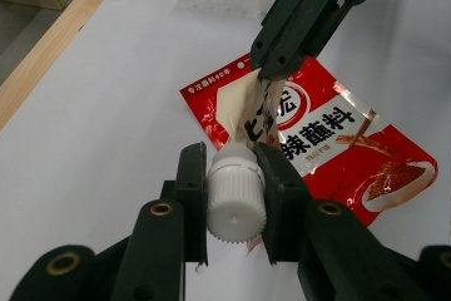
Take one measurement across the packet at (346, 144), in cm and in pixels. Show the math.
True span ≈ 23.8 cm
Edge pixels: (209, 74), (426, 186)
Span in the image = √((426 - 209)² + (186 - 74)²) = 244 px
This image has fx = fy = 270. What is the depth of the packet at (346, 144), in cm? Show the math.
Depth = focal length · true span / span in the image = 270 · 23.8 / 244 = 26.3 cm
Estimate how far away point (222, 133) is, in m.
0.297
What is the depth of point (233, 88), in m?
0.123
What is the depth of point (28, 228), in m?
0.287
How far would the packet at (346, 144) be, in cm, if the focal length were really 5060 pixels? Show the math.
Depth = focal length · true span / span in the image = 5060 · 23.8 / 244 = 493.6 cm
